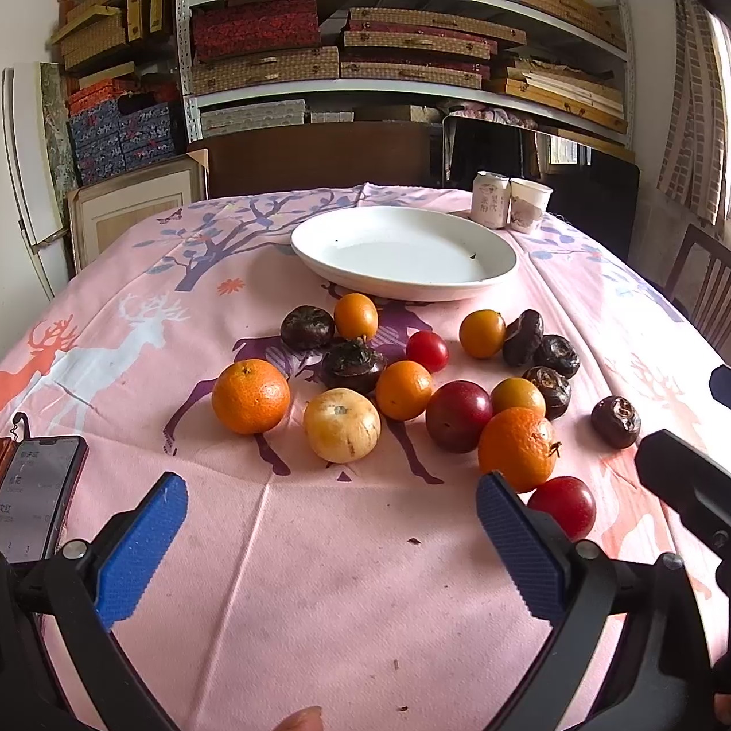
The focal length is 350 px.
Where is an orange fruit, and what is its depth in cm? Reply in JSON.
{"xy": [251, 397], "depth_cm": 19.1}
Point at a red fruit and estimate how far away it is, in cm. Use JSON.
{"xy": [566, 498], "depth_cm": 13.0}
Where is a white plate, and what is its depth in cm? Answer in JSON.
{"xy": [388, 252], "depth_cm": 39.8}
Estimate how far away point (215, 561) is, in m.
0.150
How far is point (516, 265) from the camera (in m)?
0.308
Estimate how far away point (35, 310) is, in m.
1.016
